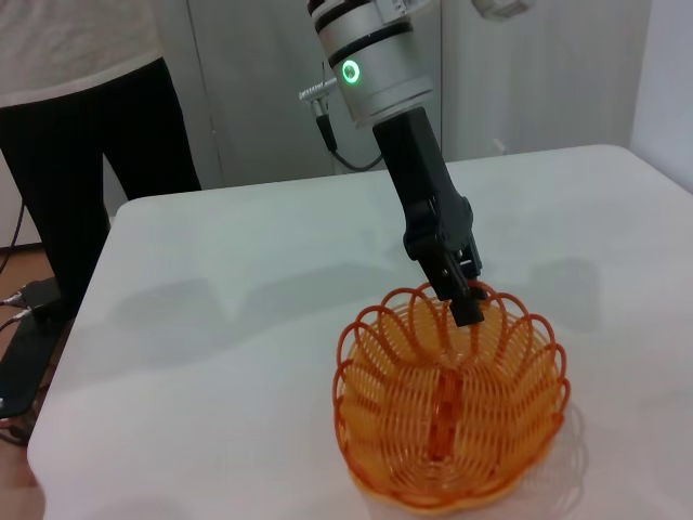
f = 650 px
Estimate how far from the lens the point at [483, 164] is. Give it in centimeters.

79.9 cm from the camera.

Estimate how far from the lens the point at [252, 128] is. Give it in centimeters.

172.2 cm from the camera.

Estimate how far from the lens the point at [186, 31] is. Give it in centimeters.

158.7 cm from the camera.

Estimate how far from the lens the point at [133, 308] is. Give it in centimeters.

56.8 cm from the camera.

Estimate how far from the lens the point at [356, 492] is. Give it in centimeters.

39.3 cm from the camera.

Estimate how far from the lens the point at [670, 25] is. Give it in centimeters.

70.8 cm from the camera.

